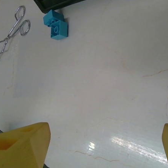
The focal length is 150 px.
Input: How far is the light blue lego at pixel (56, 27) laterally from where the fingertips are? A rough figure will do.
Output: Laterally, the light blue lego at pixel (56, 27) lies away from the gripper tips by 0.10 metres to the left.
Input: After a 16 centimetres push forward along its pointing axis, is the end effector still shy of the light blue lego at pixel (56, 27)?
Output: Yes
